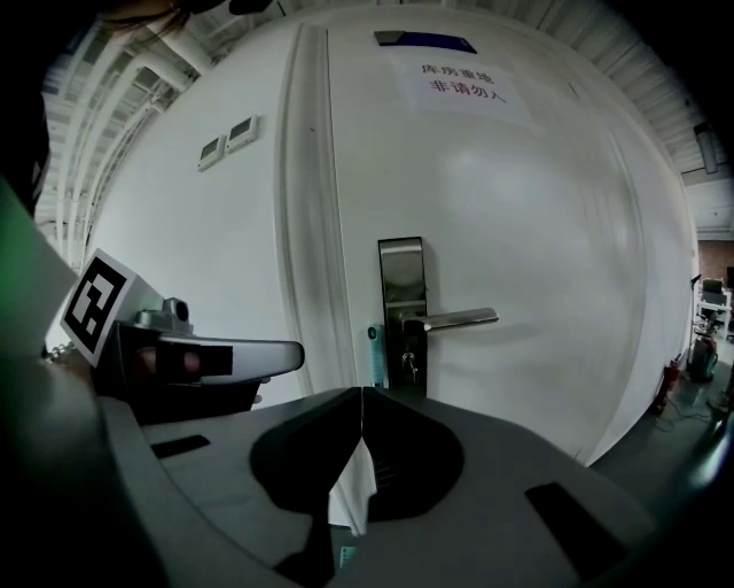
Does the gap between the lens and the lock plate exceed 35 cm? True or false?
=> False
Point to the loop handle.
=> Loop handle not visible
